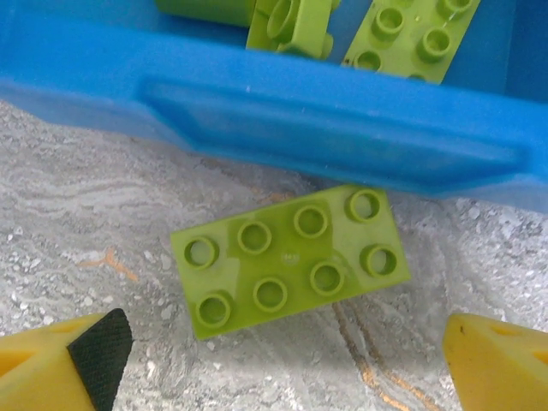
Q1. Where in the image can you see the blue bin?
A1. (325, 138)

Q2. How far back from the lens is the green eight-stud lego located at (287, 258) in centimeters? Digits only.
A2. 9.5

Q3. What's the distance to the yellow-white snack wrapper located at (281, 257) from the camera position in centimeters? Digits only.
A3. yellow-white snack wrapper not found

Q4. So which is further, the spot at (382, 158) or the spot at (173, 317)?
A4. spot at (173, 317)

